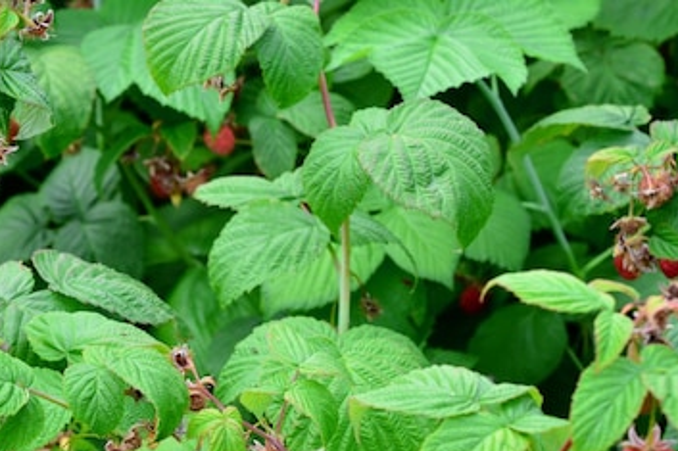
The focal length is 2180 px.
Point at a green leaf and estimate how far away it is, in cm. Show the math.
Position in the image: (440, 392)
Endpoints: (352, 400), (532, 390)
Apparent span = √((532 - 352)² + (400 - 390)²) = 180 px
Real span ≈ 5.7 cm
Depth = focal length · real span / apparent span = 2180 · 5.7 / 180 = 69.0 cm
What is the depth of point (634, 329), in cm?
64.4
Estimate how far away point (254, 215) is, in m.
0.921
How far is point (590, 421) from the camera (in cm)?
63.6
